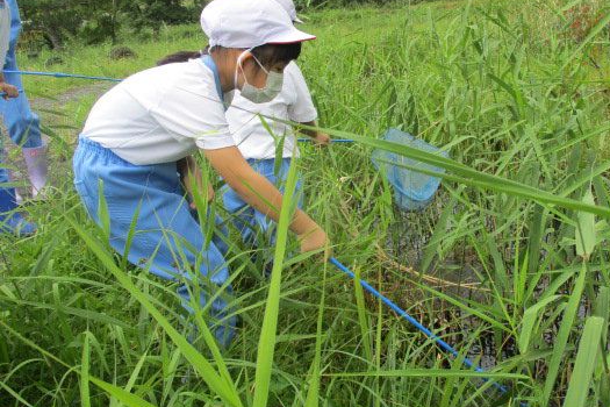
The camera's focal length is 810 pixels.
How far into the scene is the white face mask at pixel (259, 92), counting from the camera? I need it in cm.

190 centimeters

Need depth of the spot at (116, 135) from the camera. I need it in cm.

191 centimeters

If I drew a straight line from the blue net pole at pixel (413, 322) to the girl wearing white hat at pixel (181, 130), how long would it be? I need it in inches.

26 inches

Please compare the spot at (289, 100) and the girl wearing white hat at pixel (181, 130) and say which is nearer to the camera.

The girl wearing white hat at pixel (181, 130)

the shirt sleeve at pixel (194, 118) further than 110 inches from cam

No

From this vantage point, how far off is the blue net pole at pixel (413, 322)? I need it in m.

1.78 meters

